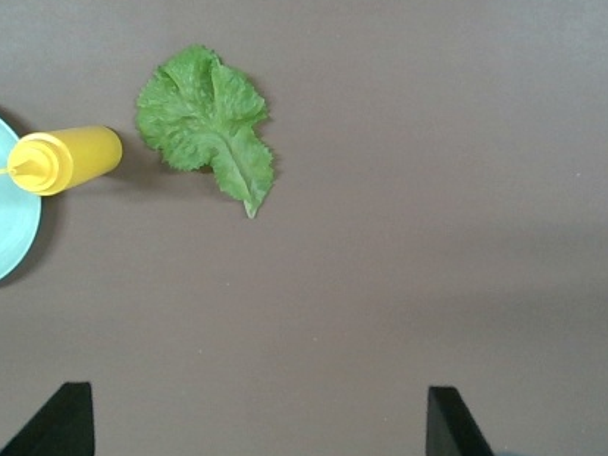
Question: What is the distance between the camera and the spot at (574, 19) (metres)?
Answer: Maybe 0.531 metres.

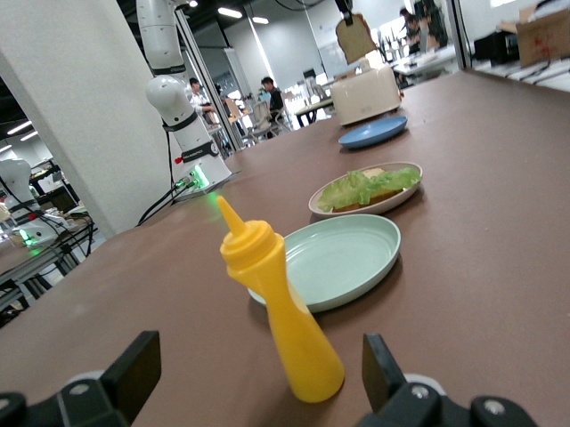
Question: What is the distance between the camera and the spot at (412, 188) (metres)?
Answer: Maybe 0.508 metres.

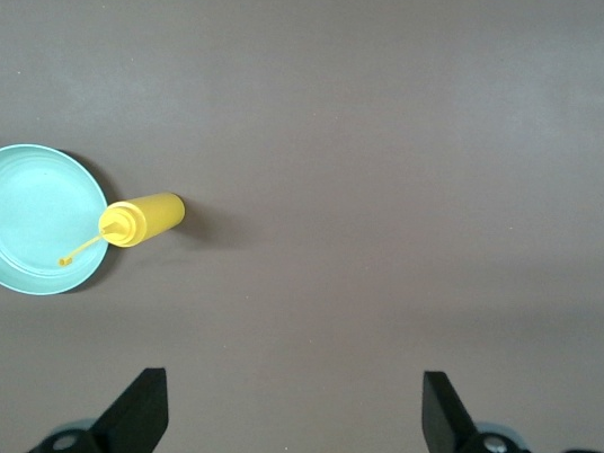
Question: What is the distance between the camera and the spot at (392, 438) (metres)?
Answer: Maybe 0.626 metres.

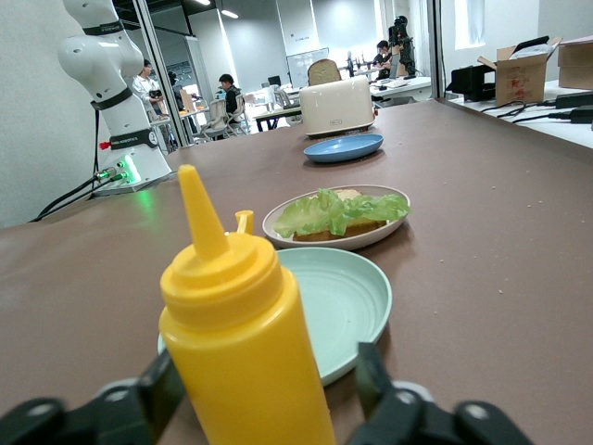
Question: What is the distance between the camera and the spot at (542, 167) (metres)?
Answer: Maybe 0.552 metres.

